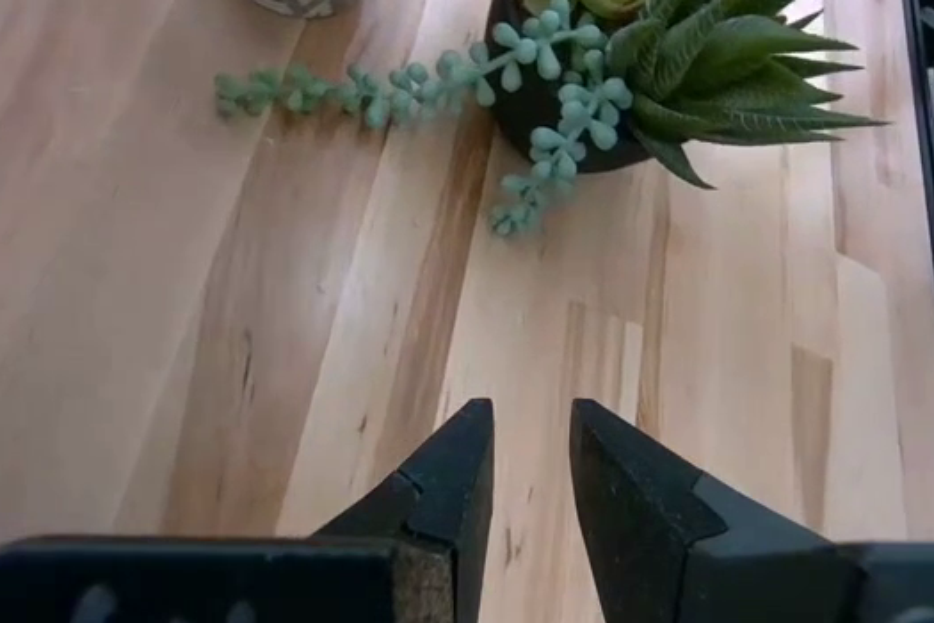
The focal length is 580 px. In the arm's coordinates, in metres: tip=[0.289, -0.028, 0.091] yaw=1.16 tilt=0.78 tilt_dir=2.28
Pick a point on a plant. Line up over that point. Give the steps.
Plant: pixel (701, 56)
Spot straight below the gripper: (399, 472)
Error right in the image ~ 0.065 m
Error up in the image ~ 0.121 m
Image right, in the arm's axes = (cos(yaw), sin(yaw)) = (cos(1.16), sin(1.16)) = (0.399, 0.917)
Image up, in the arm's axes = (-sin(yaw), cos(yaw)) = (-0.917, 0.399)
Move = error right * image right + error up * image up = 0.065 * (0.399, 0.917) + 0.121 * (-0.917, 0.399) = (-0.085, 0.108) m
Goal = tip + move = (0.289, -0.028) + (-0.085, 0.108) = (0.204, 0.080) m
Length of the move = sqrt((-0.085)**2 + 0.108**2) = 0.137 m
Lined up before the move (within 0.02 m)? 0.137 >= 0.02, so no
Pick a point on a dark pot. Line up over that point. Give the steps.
Dark pot: pixel (527, 109)
Spot straight below the gripper: (399, 472)
Error right in the image ~ 0.031 m
Error up in the image ~ 0.131 m
Image right, in the arm's axes = (cos(yaw), sin(yaw)) = (cos(1.16), sin(1.16)) = (0.399, 0.917)
Image up, in the arm's axes = (-sin(yaw), cos(yaw)) = (-0.917, 0.399)
Move = error right * image right + error up * image up = 0.031 * (0.399, 0.917) + 0.131 * (-0.917, 0.399) = (-0.108, 0.081) m
Goal = tip + move = (0.289, -0.028) + (-0.108, 0.081) = (0.181, 0.053) m
Length of the move = sqrt((-0.108)**2 + 0.081**2) = 0.135 m
Lined up before the move (within 0.02 m)? 0.135 >= 0.02, so no
